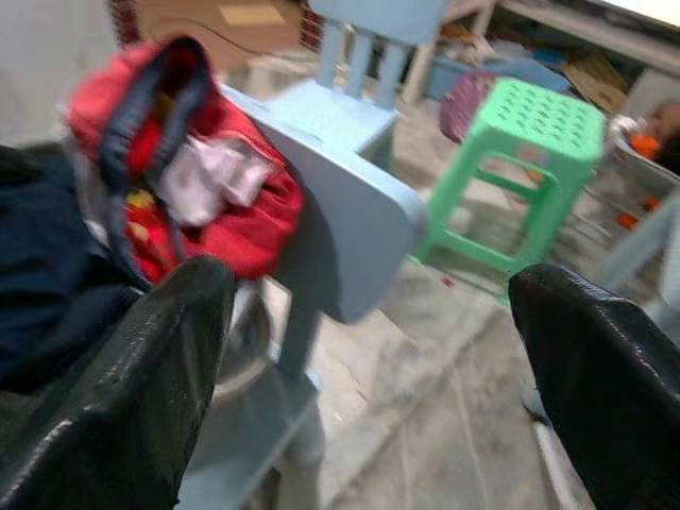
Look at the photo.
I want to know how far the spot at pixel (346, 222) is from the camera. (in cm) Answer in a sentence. The distance from the camera to the spot at pixel (346, 222) is 40.9 cm.
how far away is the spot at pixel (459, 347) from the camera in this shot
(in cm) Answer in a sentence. The camera sees the spot at pixel (459, 347) at a depth of 101.4 cm.
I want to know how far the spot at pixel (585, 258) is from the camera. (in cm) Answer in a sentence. From where the picture was taken, the spot at pixel (585, 258) is about 121.1 cm away.
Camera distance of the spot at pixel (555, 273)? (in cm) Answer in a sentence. The spot at pixel (555, 273) lies at roughly 8.9 cm from the camera.
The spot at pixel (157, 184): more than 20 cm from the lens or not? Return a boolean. True
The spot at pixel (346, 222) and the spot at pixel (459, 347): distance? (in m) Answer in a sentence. From the spot at pixel (346, 222) to the spot at pixel (459, 347) it is 0.710 m.
